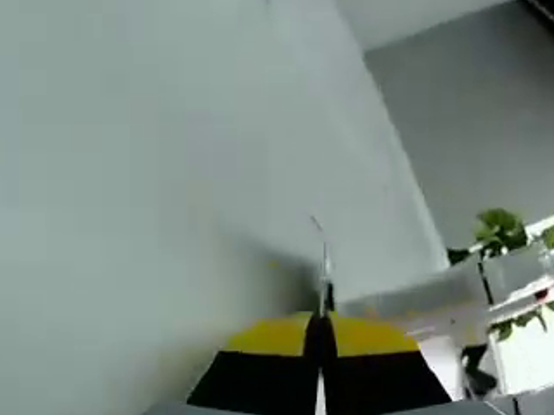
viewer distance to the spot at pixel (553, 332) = 1.73 metres
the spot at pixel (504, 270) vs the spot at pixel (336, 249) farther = the spot at pixel (336, 249)
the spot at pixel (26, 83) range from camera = 0.07 metres
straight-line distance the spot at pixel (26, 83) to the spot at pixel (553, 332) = 2.56 metres
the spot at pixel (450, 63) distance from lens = 2.91 metres
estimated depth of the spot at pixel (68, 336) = 0.06 metres
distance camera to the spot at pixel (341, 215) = 0.26 metres
